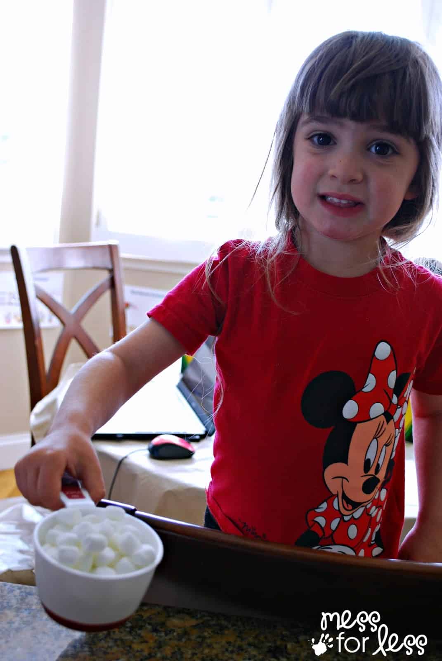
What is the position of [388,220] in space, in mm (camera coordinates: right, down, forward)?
(212, -139, 797)

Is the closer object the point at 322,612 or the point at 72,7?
the point at 322,612

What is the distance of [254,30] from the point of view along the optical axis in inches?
104

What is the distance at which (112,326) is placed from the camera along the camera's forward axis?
2.44m

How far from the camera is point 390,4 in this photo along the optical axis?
8.53 feet

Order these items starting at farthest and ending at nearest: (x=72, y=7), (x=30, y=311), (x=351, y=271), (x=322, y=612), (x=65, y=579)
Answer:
(x=72, y=7)
(x=30, y=311)
(x=351, y=271)
(x=322, y=612)
(x=65, y=579)

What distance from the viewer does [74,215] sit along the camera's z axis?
2.71 m

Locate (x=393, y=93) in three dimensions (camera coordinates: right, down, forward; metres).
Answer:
(0.20, -0.27, 0.73)

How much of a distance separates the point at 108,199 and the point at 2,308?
645mm

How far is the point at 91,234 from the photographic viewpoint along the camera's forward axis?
2.74 metres

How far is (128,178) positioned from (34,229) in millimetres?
460

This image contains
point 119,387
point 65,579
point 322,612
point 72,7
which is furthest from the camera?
point 72,7

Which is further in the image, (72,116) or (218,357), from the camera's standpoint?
(72,116)

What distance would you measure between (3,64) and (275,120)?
6.32 ft

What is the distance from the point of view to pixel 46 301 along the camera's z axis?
2.02 metres

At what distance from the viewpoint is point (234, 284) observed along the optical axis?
2.71 feet

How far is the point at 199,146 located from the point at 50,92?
650 millimetres

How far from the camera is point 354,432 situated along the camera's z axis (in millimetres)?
797

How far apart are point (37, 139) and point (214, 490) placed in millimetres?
2143

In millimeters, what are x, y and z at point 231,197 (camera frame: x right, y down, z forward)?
(47, -583, 2770)

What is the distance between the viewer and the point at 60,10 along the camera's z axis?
250 centimetres

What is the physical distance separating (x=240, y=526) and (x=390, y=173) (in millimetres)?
476

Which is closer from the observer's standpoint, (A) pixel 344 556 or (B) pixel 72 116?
(A) pixel 344 556
